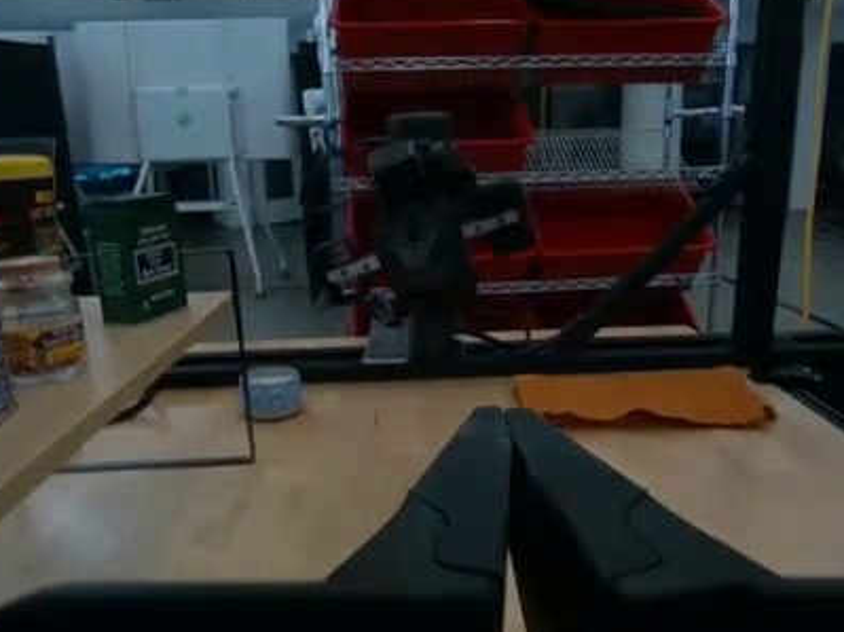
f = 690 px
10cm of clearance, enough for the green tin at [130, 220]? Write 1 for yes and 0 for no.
1

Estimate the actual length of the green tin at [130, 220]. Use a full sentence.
The longest side of the green tin at [130, 220] is approximately 8.0cm.

